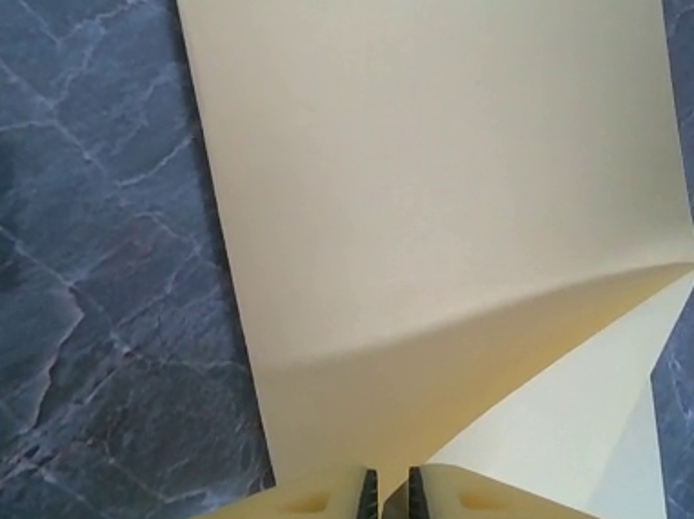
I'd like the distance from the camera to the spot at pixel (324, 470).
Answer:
The spot at pixel (324, 470) sits about 8.8 cm away.
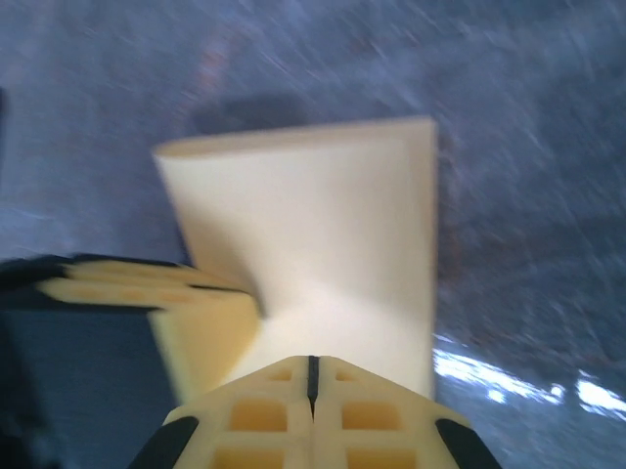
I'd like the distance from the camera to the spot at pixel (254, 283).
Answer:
The spot at pixel (254, 283) sits about 13.5 cm away.
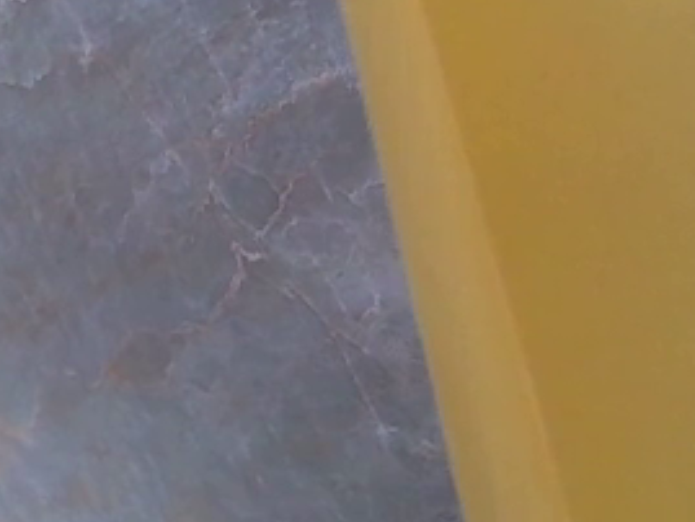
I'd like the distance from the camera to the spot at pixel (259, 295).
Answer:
The spot at pixel (259, 295) sits about 23.6 cm away.
